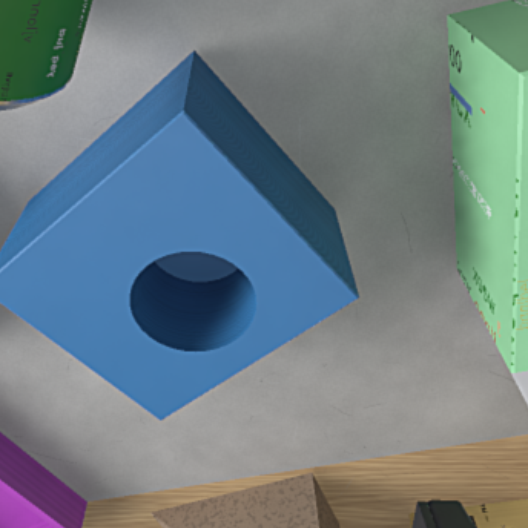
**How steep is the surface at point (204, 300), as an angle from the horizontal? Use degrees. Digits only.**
90

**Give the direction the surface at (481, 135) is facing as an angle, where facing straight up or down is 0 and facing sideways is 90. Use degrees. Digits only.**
90

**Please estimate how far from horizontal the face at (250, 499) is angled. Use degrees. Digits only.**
90

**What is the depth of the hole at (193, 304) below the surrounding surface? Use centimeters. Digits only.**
3.8

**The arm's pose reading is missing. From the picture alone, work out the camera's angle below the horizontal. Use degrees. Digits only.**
55

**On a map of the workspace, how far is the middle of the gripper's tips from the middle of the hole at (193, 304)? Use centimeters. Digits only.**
0.9

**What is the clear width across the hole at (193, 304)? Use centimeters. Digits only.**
3.8

